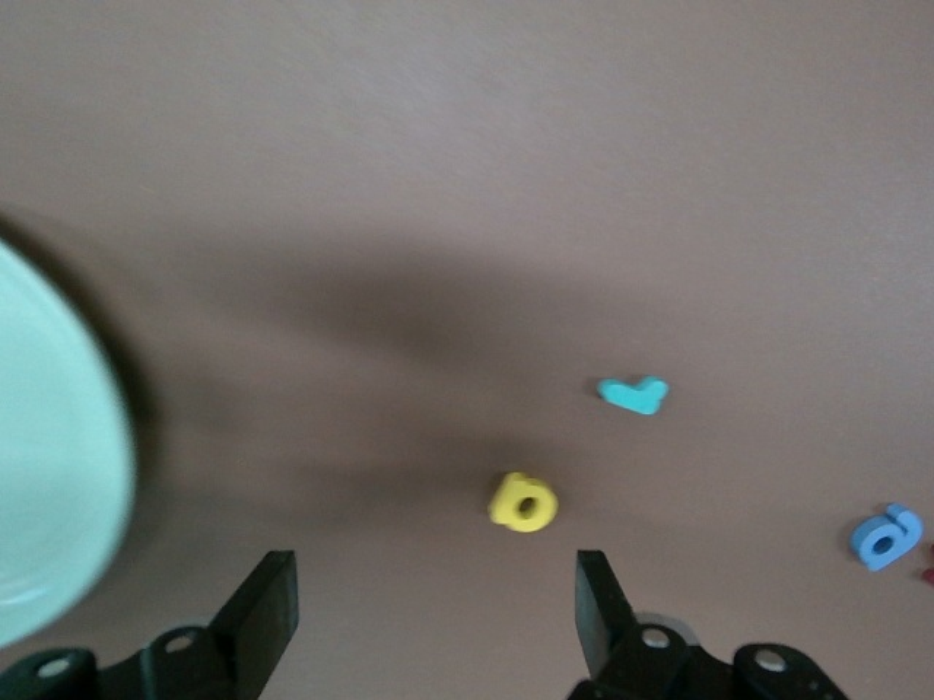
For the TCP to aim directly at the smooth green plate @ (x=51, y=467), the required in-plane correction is 16.1 cm to the left and 1.1 cm up.
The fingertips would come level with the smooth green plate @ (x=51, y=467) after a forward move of 6.5 cm.
